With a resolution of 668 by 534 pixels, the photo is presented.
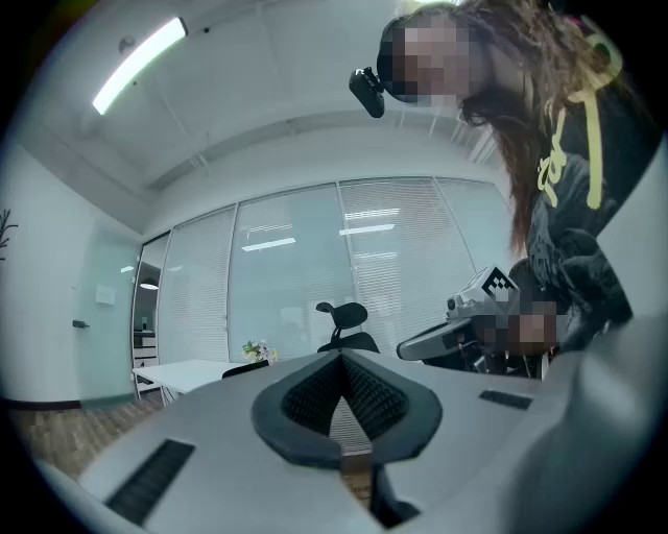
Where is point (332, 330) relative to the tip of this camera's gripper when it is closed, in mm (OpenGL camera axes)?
(-38, -385, -965)

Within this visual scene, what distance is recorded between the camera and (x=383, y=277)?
1.153m

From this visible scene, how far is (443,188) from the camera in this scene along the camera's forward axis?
138.8cm

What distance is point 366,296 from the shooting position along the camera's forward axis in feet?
3.678

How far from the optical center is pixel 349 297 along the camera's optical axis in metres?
1.131

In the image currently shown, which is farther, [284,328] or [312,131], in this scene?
[312,131]

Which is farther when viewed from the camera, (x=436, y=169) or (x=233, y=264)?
(x=436, y=169)

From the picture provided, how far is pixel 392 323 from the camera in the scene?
1047mm

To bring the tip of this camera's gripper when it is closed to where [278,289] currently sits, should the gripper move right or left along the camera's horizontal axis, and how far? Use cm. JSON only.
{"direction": "left", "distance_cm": 46.9}

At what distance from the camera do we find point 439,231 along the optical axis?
1.242 m

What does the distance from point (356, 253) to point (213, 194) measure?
6.354 feet

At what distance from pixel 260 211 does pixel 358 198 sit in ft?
3.206

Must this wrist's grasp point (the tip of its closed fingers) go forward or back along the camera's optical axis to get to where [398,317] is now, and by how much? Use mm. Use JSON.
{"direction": "forward", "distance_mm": 947}

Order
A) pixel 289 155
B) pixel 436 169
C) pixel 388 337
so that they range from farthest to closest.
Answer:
1. pixel 289 155
2. pixel 436 169
3. pixel 388 337

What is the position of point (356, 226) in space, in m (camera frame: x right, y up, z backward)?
(0.168, 0.356, -1.303)

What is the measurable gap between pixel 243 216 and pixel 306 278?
989 mm

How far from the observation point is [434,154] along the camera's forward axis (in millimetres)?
1536

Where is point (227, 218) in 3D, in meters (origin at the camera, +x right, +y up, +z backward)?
(-1.194, 0.549, -1.470)

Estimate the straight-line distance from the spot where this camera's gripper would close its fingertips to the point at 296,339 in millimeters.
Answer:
1110

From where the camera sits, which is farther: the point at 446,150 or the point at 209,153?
the point at 209,153

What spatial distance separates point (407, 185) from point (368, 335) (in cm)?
146.7

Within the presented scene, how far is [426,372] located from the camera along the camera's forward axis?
6.1 centimetres

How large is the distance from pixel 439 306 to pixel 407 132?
2303 millimetres

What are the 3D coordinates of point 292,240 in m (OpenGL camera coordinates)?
(-0.376, 0.243, -1.308)

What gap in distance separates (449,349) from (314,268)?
1115 millimetres

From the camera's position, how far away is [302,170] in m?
1.551

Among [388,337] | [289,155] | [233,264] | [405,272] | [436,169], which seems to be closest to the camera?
[388,337]
